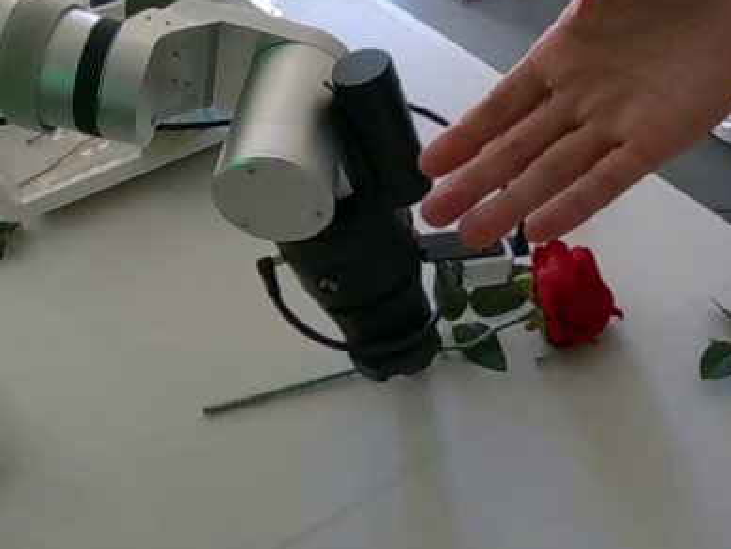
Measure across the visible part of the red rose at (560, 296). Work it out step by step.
Physical size ≈ 5.4 cm
Opposite edges: (537, 303), (604, 284)
Apparent size = √((604 − 537)² + (303 − 284)²) = 70 px
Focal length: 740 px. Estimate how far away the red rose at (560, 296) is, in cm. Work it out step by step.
Depth = focal length × physical size / apparent size = 740 × 5.4 / 70 = 57.1 cm
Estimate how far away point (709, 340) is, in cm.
59.6
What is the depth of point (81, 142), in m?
0.909
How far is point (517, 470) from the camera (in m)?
0.527
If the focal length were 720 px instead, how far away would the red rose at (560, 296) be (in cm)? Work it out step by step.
Depth = focal length × physical size / apparent size = 720 × 5.4 / 70 = 55.5 cm
